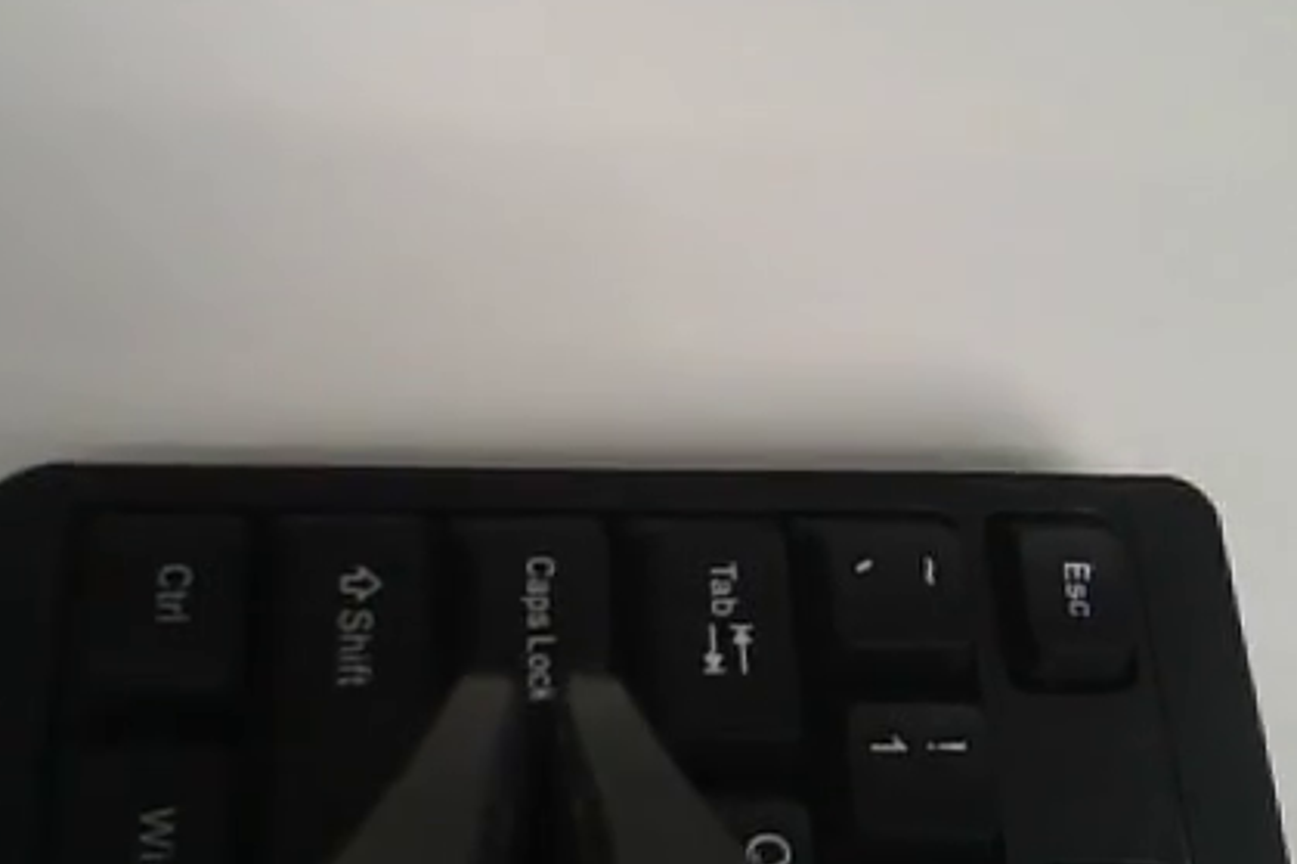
To slide the key near (159,577) to the horizontal centre of the photo, which way should it move, right or left?
Answer: right
For the shortest reach from an image edge to the keyboard near (958,701), should the arm enter from the right or left edge?
Answer: right
